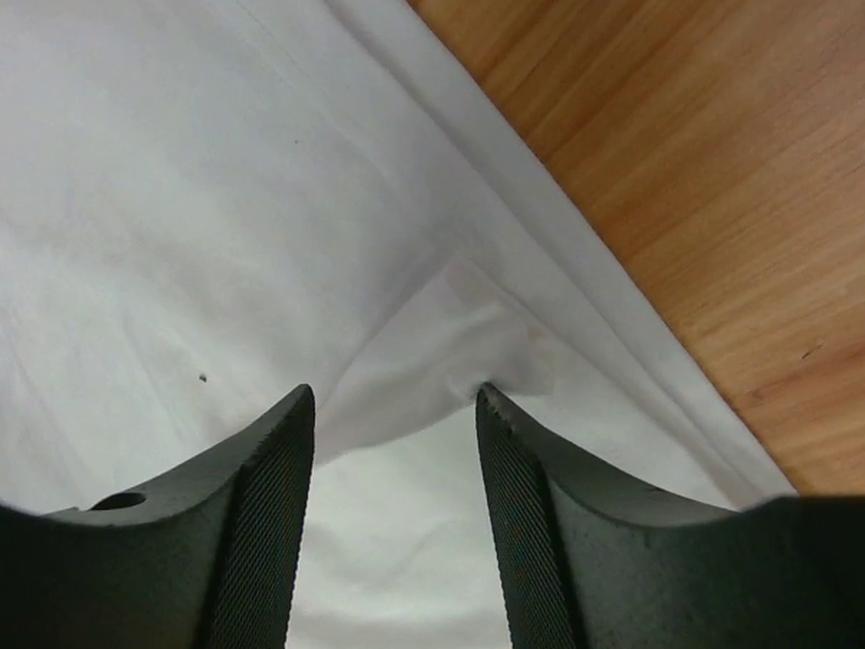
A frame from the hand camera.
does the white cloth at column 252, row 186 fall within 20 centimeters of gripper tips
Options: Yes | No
Yes

